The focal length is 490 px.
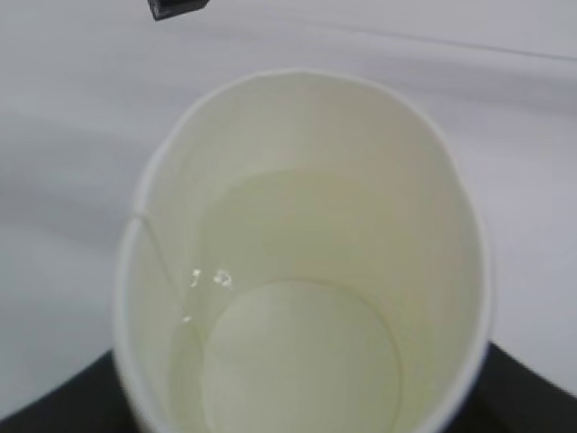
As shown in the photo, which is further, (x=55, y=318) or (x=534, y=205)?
(x=534, y=205)

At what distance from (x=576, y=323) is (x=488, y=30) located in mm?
280

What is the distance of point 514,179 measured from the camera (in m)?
0.271

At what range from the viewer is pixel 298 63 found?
36.6cm

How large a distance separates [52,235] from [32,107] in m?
0.125

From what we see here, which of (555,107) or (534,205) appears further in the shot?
(555,107)

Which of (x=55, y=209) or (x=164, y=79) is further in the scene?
(x=164, y=79)

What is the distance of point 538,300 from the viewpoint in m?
0.216

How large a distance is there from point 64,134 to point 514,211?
0.263m

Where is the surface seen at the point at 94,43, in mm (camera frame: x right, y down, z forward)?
(-154, -137, 391)

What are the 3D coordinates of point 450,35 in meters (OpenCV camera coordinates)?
(0.132, -0.147, 0.396)

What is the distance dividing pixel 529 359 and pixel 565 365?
0.013 meters

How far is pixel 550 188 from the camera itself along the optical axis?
10.47 inches

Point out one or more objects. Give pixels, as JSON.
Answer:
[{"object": "cup", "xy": [305, 128]}]

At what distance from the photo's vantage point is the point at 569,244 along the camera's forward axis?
238 millimetres

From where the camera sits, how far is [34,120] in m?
0.316

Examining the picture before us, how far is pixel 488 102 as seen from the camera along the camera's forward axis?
1.068 ft

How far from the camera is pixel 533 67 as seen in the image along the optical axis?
357 mm
